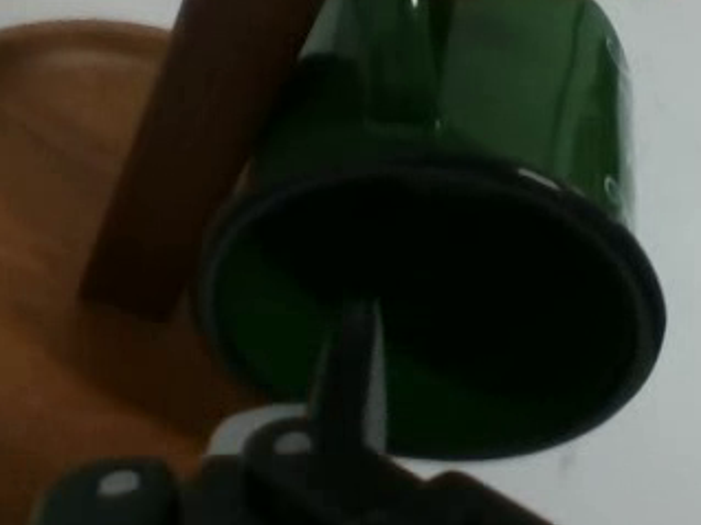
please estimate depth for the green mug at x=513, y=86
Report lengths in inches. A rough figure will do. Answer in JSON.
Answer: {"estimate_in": 10}
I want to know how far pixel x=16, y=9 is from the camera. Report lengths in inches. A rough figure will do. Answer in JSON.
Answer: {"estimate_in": 15}
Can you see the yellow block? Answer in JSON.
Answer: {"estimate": false}
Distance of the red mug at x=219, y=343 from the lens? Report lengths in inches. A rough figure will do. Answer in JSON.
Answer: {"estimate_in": null}
